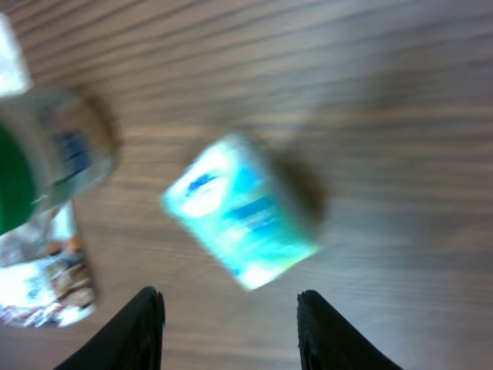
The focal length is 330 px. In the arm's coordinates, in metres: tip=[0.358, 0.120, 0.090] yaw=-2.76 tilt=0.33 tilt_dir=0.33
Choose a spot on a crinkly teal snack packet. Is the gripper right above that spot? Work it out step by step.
Crinkly teal snack packet: at (231, 199)
Where the gripper would land: (297, 179)
Error right in the image ≈ -0.026 m
Error up in the image ≈ -0.001 m
Image right, in the arm's axes = (cos(yaw), sin(yaw)) = (cos(-2.76), sin(-2.76)) = (-0.928, -0.372)
Image up, in the arm's axes = (-sin(yaw), cos(yaw)) = (0.372, -0.928)
Move = error right · image right + error up · image up = -0.026 · (-0.928, -0.372) + (-0.001) · (0.372, -0.928) = (0.024, 0.011) m
Target = tip + move = (0.358, 0.120) + (0.024, 0.011) = (0.382, 0.131) m
Length of the move = √(0.024² + 0.011²) = 0.026 m
Lined up (within 0.02 m)? 0.026 ≥ 0.02, so no
